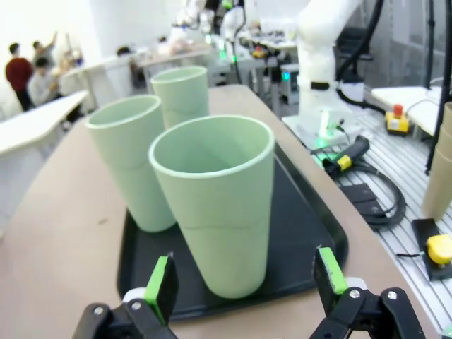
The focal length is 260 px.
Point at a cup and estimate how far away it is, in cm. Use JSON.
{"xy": [212, 162], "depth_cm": 22.6}
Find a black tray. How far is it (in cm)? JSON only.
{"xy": [305, 225], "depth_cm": 30.9}
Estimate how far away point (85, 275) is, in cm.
27.8
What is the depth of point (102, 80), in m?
3.328
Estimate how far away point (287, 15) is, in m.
1.961
